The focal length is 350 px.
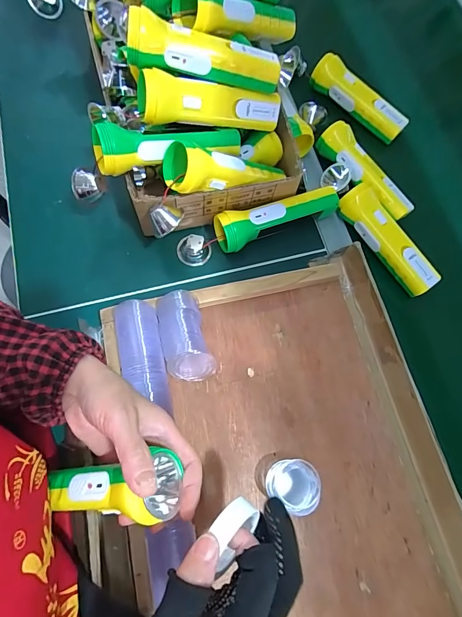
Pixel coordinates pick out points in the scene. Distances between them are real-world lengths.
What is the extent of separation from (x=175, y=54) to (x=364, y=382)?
0.410 m

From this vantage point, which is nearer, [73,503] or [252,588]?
[252,588]

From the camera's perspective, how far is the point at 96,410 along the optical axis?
266 mm

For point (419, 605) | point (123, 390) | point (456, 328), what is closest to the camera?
point (123, 390)

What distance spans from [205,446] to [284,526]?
14.6cm

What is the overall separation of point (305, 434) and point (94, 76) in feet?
1.916

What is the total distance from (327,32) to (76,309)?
4.133ft

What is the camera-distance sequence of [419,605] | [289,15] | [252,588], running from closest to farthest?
[252,588]
[419,605]
[289,15]

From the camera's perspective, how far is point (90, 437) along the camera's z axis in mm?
296

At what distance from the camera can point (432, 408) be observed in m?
0.625

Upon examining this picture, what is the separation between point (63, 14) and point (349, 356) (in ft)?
2.047

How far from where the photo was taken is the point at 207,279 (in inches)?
18.08

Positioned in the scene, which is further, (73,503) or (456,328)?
(456,328)

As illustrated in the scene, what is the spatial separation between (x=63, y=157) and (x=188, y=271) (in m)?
0.260

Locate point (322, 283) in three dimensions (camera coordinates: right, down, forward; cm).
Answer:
(11.8, -3.2, 45.4)

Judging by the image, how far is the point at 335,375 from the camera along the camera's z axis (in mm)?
419

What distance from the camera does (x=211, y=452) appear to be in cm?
38.2

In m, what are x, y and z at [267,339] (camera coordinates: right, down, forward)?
(0.044, 0.038, 0.431)

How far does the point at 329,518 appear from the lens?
0.380m

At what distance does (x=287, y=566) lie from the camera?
0.242 metres

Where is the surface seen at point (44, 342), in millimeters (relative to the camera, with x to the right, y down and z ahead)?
(-157, 28, 295)

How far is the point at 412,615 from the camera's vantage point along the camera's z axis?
0.353 m

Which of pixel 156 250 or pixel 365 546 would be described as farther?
pixel 156 250
